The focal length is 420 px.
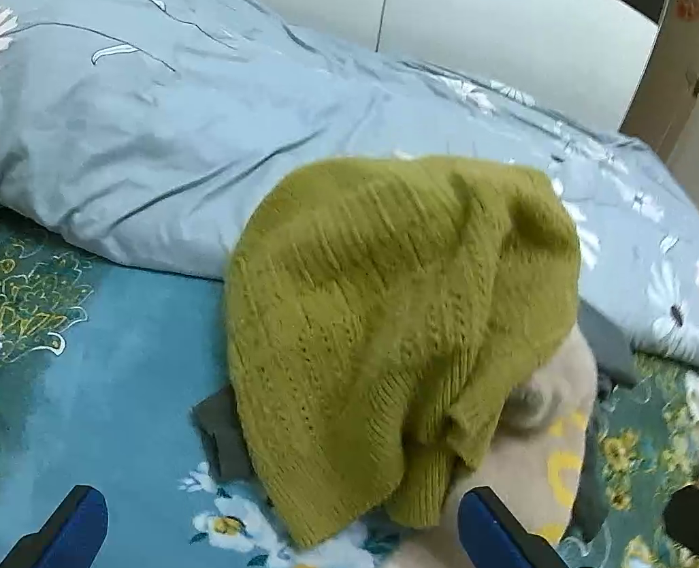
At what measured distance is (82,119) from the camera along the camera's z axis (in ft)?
1.388

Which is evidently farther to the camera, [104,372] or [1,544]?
[104,372]

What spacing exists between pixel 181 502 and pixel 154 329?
185mm

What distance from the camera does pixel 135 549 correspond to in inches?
9.99

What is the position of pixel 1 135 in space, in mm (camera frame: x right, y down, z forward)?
(-436, -227, 385)

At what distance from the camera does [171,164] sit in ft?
1.459

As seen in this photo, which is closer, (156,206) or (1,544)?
(1,544)

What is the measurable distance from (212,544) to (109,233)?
34.9cm

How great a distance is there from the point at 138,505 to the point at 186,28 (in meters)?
0.700

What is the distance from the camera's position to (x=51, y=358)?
0.336 m

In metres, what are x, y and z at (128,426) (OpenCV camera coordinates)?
(-0.199, 0.124, 0.323)

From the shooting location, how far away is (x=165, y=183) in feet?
1.437

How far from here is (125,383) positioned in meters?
0.351

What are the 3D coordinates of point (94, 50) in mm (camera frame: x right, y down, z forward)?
(-337, -359, 451)

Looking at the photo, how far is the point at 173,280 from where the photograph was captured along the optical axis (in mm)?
445

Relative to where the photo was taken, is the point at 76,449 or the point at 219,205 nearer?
the point at 76,449

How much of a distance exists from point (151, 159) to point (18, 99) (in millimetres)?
232

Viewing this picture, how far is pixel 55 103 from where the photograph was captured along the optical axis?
41.3 centimetres

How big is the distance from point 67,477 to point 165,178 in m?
0.336

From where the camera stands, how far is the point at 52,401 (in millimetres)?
310

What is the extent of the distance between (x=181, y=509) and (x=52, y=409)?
0.526 feet
